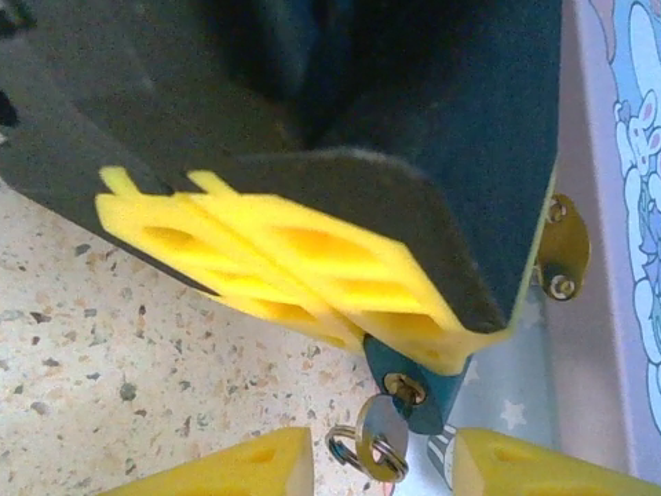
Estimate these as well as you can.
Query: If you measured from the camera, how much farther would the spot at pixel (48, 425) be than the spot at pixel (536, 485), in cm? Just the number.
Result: 3.7
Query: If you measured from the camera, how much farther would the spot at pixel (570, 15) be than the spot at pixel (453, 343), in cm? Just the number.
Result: 3.6
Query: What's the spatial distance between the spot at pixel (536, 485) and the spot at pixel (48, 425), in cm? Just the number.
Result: 8.9
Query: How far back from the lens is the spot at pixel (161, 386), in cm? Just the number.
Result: 12.0
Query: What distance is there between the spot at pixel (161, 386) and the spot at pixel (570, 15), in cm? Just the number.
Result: 11.8
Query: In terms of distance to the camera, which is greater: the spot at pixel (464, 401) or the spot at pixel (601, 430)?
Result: spot at pixel (464, 401)
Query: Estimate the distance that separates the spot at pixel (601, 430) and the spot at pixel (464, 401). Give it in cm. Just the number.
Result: 3.3
